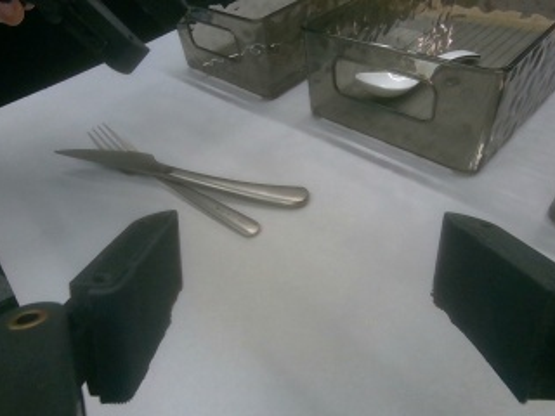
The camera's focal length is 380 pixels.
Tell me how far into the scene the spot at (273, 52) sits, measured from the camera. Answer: Approx. 0.338 m.
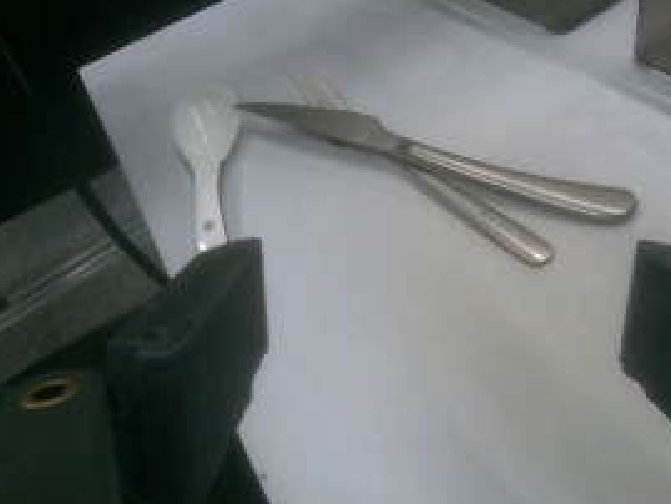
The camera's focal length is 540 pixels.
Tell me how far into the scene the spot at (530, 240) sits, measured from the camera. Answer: Approx. 0.222 m.
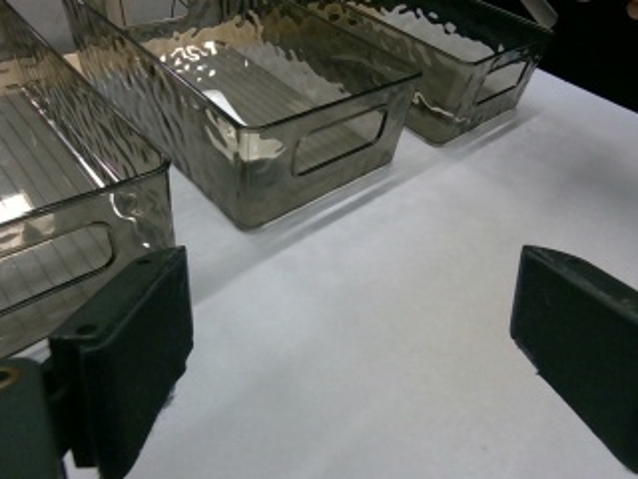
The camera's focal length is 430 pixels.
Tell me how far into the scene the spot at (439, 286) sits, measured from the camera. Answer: Approx. 0.269 m.
